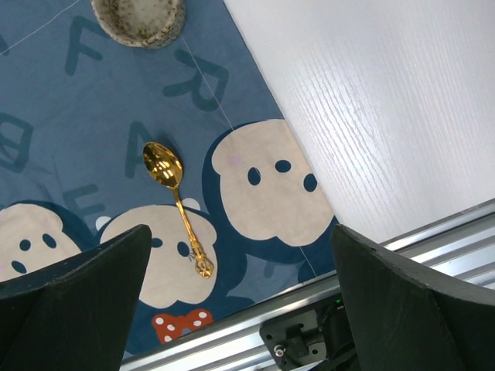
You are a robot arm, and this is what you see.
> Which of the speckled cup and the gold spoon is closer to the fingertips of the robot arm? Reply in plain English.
It's the gold spoon that's closer.
